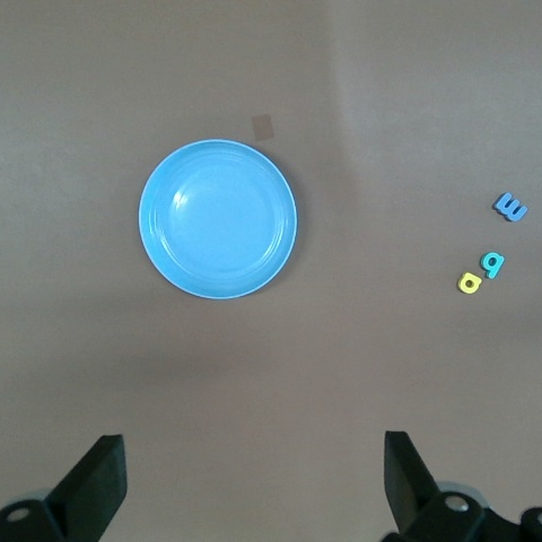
In the wrist camera image, pointing straight at the blue plate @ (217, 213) requires the gripper to move up.
The fingertips would draw level with the blue plate after a forward move of 40.7 centimetres.
Measured sideways from the fingers, the position of the blue plate is 7.7 centimetres left.
